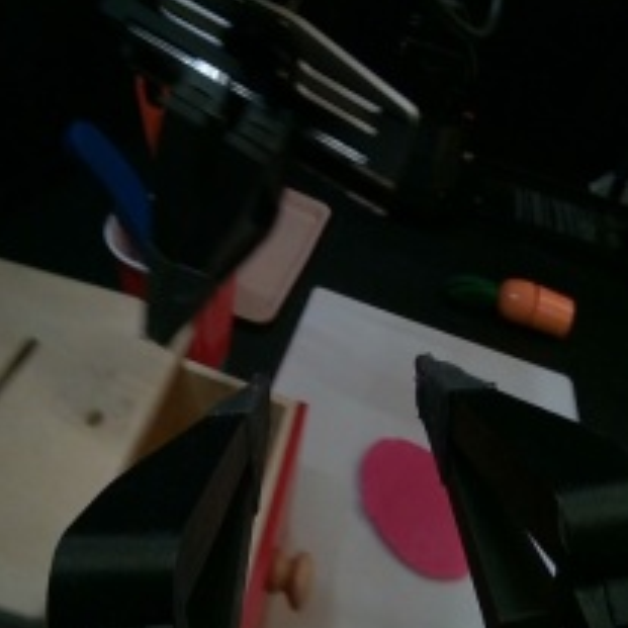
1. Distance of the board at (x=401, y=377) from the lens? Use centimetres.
About 43.3 cm
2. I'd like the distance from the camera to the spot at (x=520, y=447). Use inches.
About 3.4 in
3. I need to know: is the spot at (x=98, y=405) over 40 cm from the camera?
No
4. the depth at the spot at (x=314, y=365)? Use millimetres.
About 433 mm
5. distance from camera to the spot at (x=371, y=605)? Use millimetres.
About 297 mm
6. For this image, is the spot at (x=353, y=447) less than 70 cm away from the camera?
Yes
